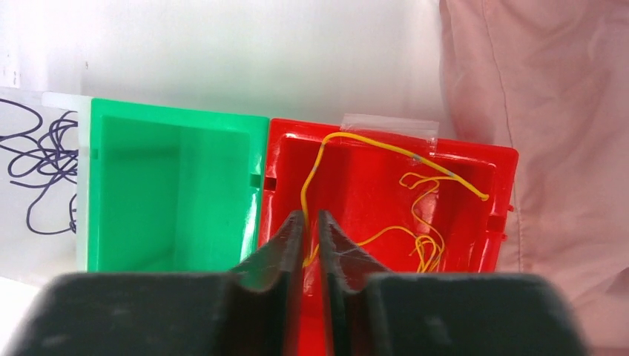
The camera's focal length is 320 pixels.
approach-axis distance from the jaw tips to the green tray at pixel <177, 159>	10 cm
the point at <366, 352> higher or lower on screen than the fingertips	lower
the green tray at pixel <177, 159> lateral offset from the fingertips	left by 11 cm
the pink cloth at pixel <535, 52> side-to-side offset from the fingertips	right by 12 cm
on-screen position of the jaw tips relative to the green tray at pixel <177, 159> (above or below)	below
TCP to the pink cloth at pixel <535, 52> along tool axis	7 cm
